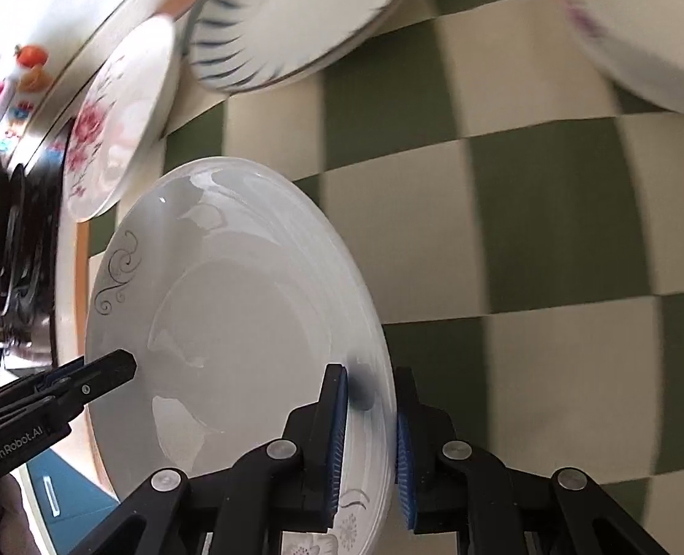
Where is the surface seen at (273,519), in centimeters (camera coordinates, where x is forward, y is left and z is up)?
(6.1, 1.4, -4.6)

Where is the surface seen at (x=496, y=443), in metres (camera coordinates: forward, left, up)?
(0.129, -0.060, -0.066)

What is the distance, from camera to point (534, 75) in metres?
0.132

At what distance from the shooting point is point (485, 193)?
14.1cm

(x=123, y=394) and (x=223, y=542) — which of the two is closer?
(x=223, y=542)

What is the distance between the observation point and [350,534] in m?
0.105

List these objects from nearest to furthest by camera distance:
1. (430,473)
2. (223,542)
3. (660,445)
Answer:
(223,542) → (430,473) → (660,445)

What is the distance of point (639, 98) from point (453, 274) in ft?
0.379

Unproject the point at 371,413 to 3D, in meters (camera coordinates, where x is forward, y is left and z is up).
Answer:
(0.104, -0.008, -0.040)

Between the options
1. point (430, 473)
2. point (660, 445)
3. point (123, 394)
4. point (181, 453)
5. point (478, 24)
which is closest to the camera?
point (430, 473)

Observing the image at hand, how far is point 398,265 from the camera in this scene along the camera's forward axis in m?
0.157

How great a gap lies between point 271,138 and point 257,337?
0.113m

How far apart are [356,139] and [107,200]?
221 millimetres

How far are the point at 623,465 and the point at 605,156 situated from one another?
122mm

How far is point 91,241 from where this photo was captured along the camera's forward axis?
0.316 m

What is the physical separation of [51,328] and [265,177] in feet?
1.460

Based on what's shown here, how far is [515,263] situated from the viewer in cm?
13.3

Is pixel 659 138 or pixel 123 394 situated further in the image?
pixel 123 394

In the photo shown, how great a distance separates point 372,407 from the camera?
0.338 feet

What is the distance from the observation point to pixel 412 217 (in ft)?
0.512

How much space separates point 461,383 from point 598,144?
0.368 feet

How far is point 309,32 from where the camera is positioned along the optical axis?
0.649ft

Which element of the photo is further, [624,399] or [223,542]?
[624,399]
